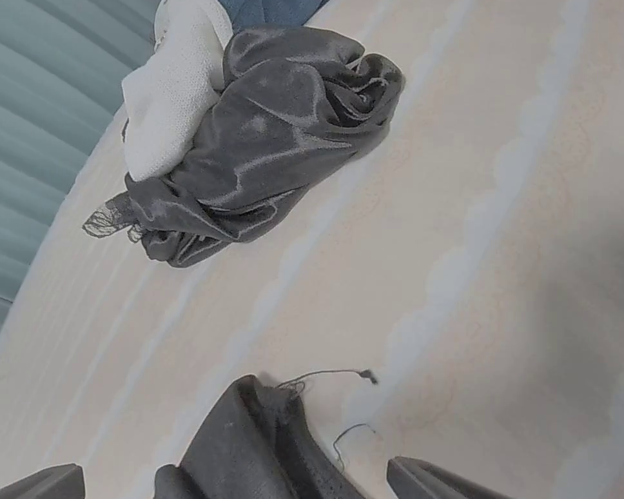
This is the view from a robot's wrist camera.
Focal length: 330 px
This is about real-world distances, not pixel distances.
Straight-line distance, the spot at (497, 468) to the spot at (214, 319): 165 mm.
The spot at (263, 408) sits 133 mm from the camera.
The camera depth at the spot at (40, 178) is 1104 mm.
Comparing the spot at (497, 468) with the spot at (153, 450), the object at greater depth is the spot at (153, 450).
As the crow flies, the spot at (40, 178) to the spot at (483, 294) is 1571 mm.
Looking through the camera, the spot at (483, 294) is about 122 mm away.
